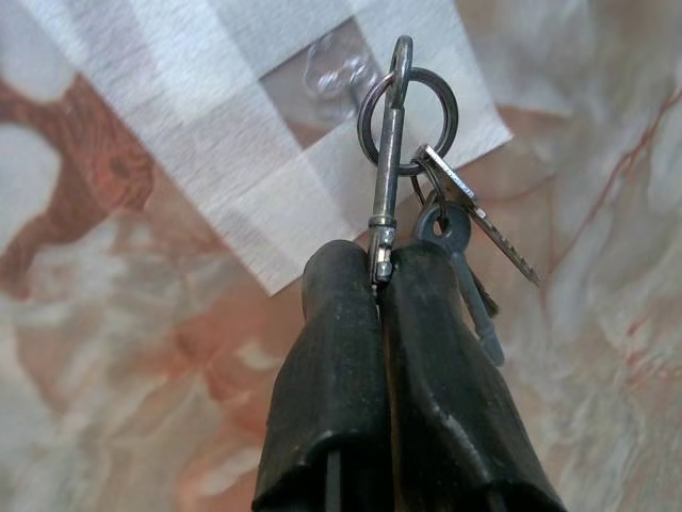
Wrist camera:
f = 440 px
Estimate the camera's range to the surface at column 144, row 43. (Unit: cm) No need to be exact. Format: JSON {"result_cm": 11}
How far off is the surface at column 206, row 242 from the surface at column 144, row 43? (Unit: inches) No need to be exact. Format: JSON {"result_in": 2}
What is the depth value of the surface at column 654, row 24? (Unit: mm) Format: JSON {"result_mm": 175}
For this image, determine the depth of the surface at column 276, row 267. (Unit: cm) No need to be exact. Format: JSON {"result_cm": 14}
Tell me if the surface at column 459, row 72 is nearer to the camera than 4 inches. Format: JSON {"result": false}
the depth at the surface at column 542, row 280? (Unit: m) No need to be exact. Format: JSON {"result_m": 0.19}
